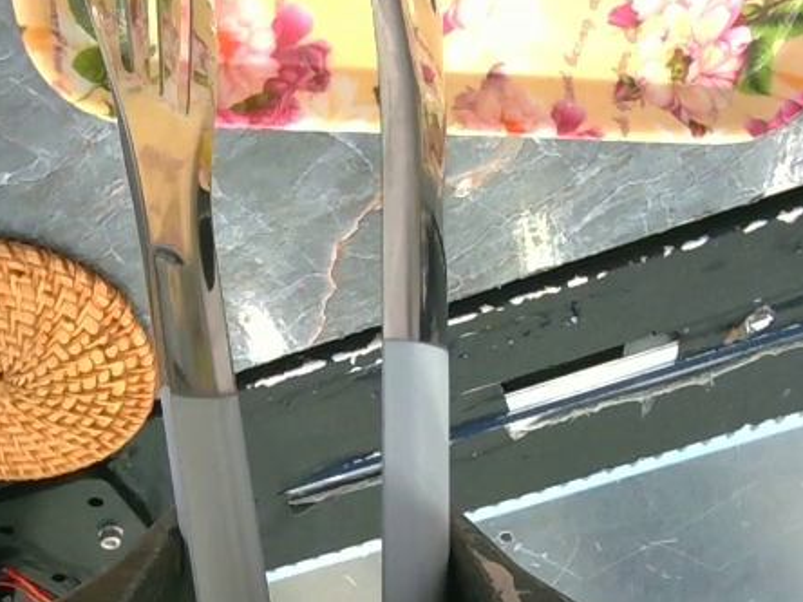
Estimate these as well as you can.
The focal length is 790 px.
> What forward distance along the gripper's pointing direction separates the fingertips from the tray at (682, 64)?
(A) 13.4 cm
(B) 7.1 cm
(A)
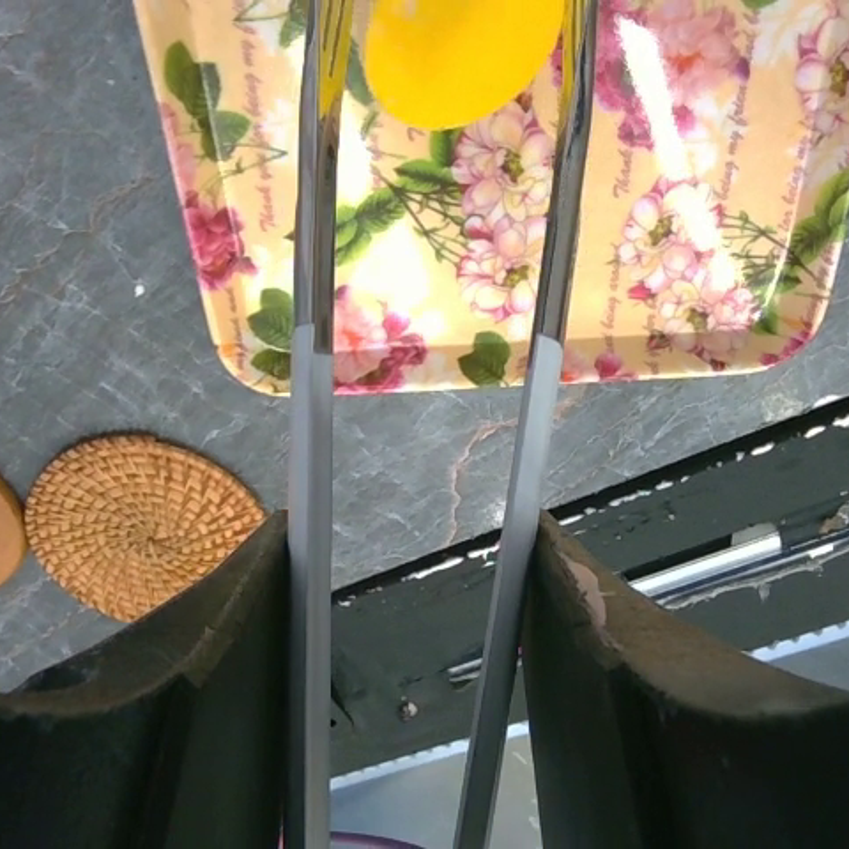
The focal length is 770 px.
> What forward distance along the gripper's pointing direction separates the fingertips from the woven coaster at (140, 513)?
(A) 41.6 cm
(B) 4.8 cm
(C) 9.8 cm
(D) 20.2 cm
(C)
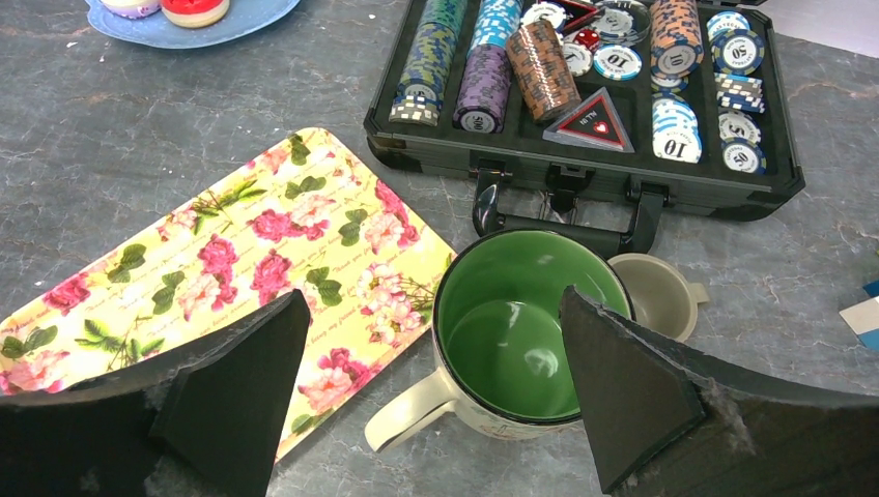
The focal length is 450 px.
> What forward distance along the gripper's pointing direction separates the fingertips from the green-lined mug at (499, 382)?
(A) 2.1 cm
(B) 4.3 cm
(B)
